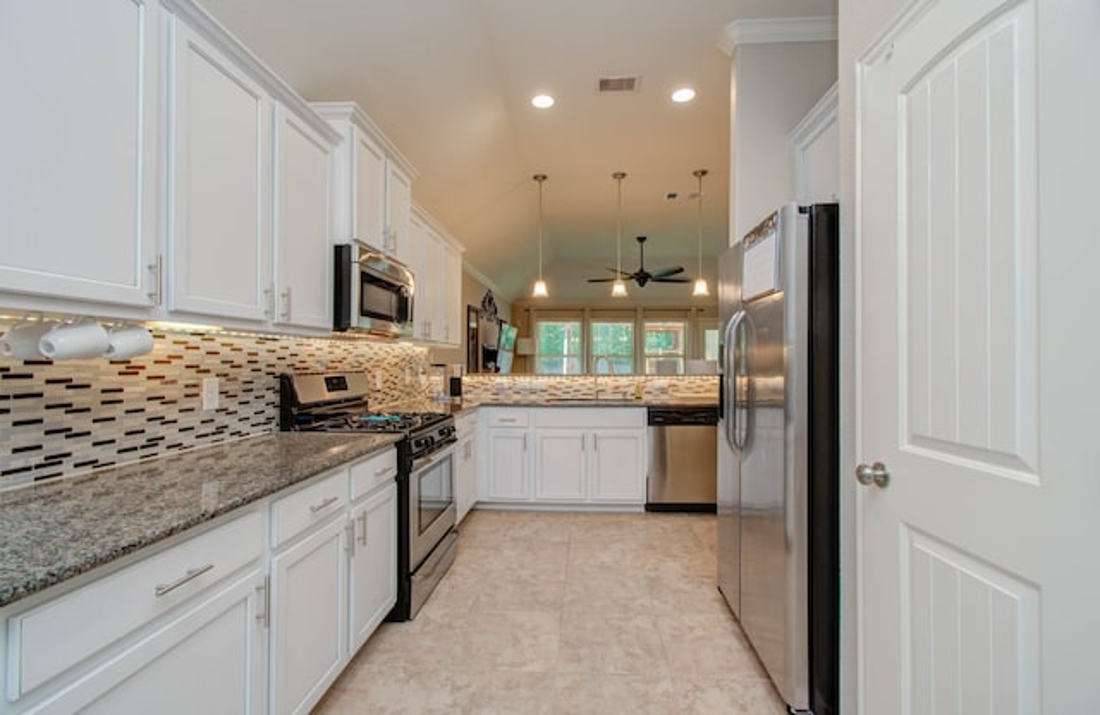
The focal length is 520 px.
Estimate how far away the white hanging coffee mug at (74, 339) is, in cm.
123.9
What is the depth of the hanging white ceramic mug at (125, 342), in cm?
138.4
